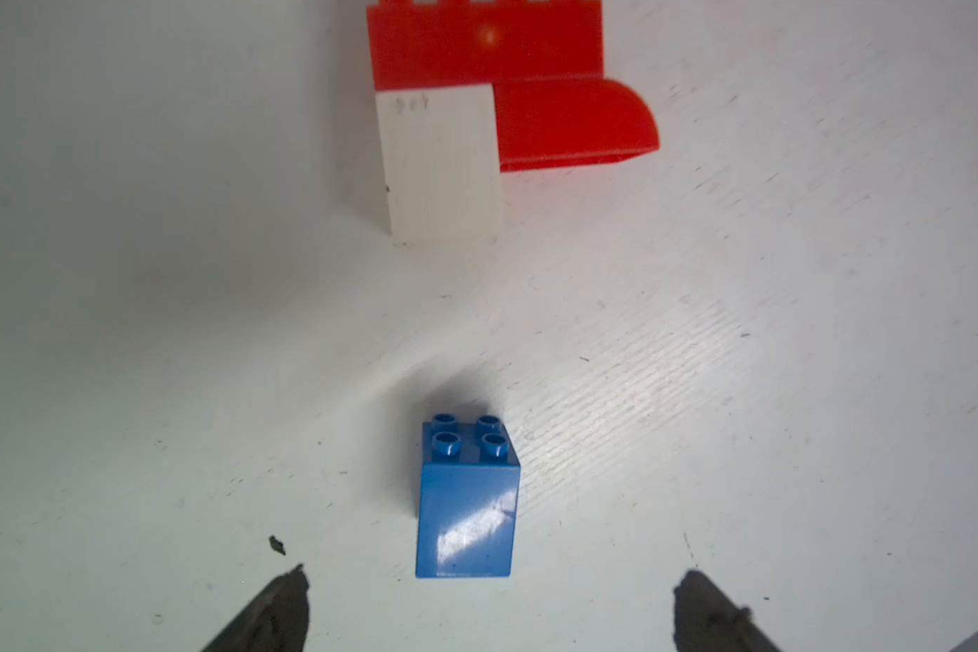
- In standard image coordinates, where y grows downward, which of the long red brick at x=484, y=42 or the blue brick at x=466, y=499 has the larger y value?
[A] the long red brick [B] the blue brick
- B
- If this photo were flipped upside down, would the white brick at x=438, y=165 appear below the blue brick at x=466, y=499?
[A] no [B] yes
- B
